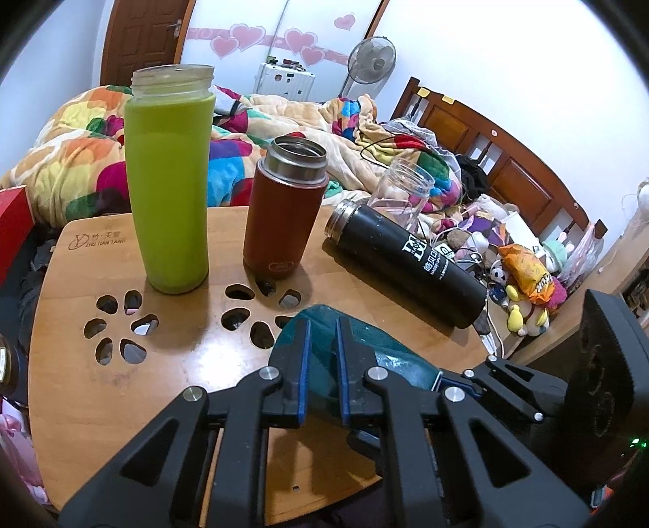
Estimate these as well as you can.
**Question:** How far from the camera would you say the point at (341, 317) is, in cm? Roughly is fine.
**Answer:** The camera is 12 centimeters from the point at (341, 317).

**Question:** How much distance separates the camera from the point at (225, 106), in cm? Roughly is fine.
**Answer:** Maybe 60 centimeters.

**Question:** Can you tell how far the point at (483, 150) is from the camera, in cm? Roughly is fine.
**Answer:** It's roughly 105 centimeters from the lens.

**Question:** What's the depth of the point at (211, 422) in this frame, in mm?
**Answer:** 64 millimeters from the camera.

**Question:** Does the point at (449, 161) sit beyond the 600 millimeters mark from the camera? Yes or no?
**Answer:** yes

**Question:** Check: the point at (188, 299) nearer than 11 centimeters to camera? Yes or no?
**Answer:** no

